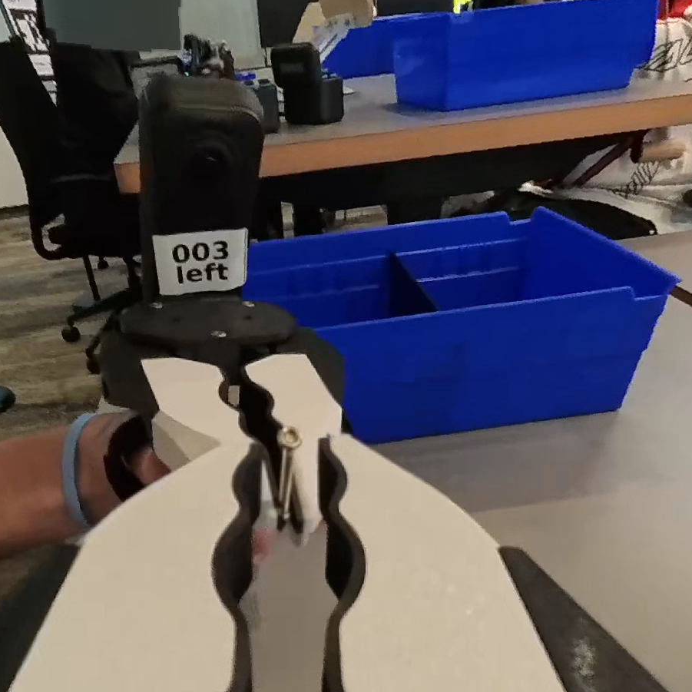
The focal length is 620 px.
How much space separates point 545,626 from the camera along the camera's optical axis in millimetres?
77

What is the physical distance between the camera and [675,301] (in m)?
0.684

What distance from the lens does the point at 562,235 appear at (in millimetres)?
587

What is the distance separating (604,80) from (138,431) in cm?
94.0

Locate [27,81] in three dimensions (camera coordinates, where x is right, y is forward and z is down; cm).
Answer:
(-103.3, 214.3, -80.2)

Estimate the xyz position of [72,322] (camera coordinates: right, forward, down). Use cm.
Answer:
(-113.4, 254.2, -7.1)

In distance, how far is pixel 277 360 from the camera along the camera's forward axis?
0.778ft

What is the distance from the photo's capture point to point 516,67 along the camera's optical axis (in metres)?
0.933

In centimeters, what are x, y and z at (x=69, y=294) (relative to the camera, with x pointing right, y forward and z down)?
(-138.3, 309.5, -21.9)

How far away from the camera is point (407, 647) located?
7.2cm

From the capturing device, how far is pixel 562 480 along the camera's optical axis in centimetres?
41.7

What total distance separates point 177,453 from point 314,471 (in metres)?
0.042

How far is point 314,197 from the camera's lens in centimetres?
84.1

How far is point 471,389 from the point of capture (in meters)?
0.456
